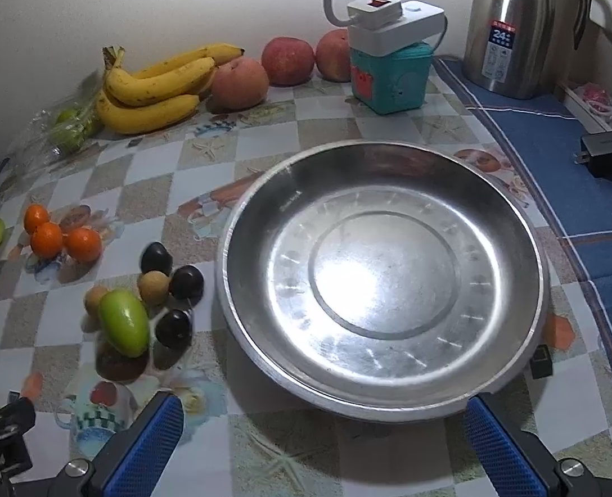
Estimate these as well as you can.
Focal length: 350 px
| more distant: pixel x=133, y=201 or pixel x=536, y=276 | Pixel x=133, y=201 |
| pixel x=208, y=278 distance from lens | 0.260m |
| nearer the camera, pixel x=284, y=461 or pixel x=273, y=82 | Pixel x=284, y=461 |
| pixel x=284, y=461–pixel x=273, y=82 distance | 0.453m |
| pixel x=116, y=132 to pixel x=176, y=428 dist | 0.479m |
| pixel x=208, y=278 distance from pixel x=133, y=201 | 0.145m |
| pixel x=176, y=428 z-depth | 0.097m |
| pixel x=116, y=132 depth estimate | 0.438m |
